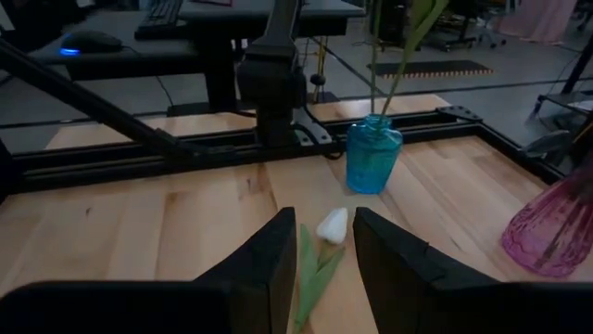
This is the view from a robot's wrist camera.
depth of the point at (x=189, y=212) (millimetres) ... 368
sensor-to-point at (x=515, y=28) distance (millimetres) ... 4270
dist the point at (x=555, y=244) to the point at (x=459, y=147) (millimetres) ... 241
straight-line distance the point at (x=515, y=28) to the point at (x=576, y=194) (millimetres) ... 5312
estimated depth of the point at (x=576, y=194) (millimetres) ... 272
